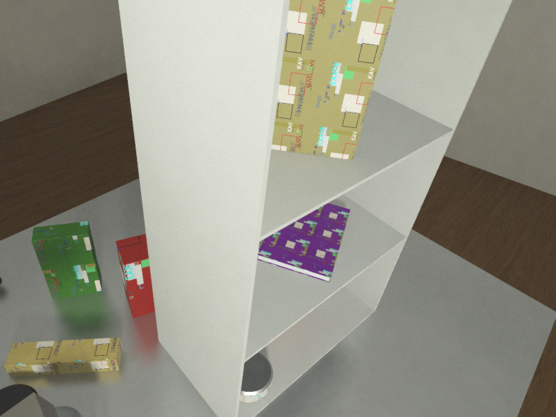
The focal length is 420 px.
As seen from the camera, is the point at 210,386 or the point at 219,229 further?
the point at 210,386

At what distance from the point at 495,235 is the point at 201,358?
2297 mm

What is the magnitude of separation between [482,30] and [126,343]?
0.78 m

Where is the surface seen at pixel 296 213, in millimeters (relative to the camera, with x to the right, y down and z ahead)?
(19, 5, 439)

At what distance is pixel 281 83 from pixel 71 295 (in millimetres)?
657

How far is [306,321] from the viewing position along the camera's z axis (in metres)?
0.88

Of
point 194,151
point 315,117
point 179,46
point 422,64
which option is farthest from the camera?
point 422,64

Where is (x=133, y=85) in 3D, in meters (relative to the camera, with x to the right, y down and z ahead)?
(-0.161, -0.137, 0.466)

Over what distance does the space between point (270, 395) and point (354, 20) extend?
62.2 cm

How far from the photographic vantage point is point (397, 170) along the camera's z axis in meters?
0.73

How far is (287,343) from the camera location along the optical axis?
0.83m

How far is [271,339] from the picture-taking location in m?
0.58

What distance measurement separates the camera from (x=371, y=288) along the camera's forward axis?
2.940 ft

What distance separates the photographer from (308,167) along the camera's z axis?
1.657ft

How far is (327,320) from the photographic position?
0.88 m

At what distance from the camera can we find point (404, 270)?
102.9 centimetres

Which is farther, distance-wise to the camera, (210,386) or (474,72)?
(210,386)
